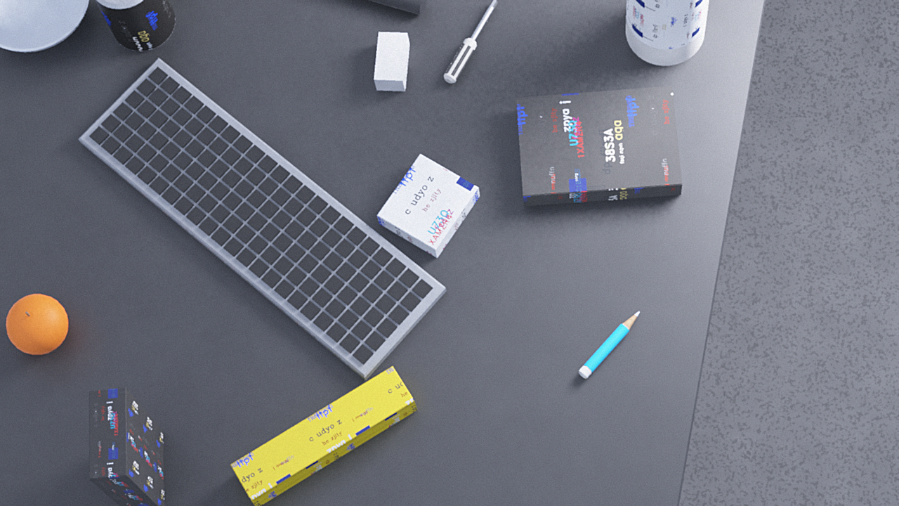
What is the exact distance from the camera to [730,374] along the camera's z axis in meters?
2.608

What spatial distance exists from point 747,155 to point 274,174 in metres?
0.994

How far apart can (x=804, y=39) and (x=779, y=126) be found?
155mm

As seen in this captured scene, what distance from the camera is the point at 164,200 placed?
197.4 cm

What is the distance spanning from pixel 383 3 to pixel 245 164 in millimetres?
247

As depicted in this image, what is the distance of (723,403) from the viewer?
2.594 meters

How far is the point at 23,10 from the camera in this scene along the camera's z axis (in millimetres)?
2083

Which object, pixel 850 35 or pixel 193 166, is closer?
pixel 193 166

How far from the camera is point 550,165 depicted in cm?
193.9

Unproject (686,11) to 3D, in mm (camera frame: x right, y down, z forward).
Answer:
(249, -254, 1891)

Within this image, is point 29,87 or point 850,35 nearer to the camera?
point 29,87

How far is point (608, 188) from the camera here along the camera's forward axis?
192.5cm

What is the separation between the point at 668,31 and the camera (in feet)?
6.318

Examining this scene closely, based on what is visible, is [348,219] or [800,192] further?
[800,192]

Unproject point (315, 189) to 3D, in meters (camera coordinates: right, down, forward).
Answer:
(-0.147, -0.070, 1.966)

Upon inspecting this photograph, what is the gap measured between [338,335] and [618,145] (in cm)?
36.4

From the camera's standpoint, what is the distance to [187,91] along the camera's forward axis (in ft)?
6.615
